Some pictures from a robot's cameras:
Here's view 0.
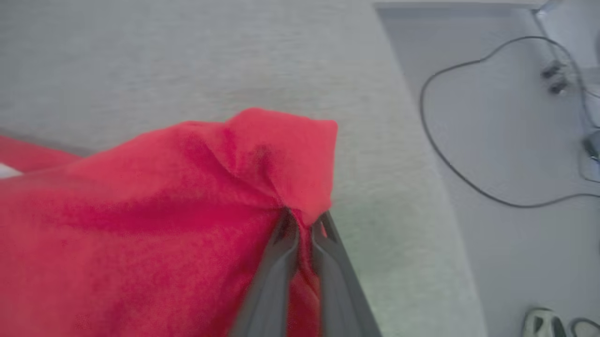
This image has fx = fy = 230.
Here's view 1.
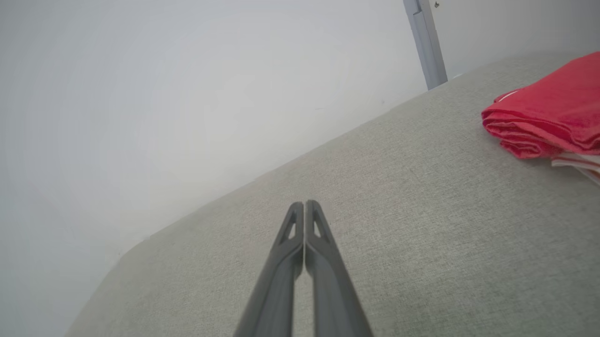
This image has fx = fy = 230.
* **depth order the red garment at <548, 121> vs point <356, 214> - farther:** point <356, 214>
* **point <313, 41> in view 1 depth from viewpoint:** 53.5 centimetres
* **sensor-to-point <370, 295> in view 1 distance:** 19.3 centimetres
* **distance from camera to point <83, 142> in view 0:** 14.9 centimetres
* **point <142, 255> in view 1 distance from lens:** 53.0 centimetres
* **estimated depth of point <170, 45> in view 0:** 18.2 centimetres
